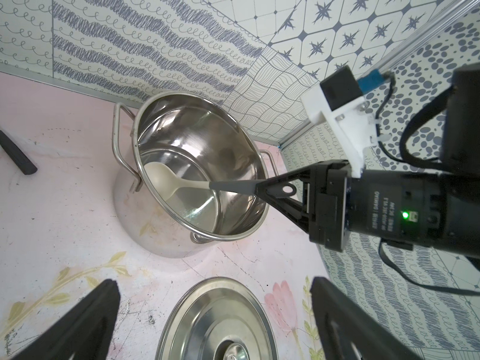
Question: Depth estimate for the steel pot at pixel x=185, y=134, please. (in centimeters)
Answer: 47.1

Question: How far does the hand need to go straight ahead to be even with the black grip at pixel x=17, y=155 (centimeters)?
Answer: 23.7

Question: What left-right shift would put the TCP in line with the steel pot at pixel x=185, y=134 (centimeters)?
Answer: left 6.7

Question: Determine the left-right offset of the black grip at pixel x=17, y=155 from the fingertips. (in centimeters)
Answer: left 31.3

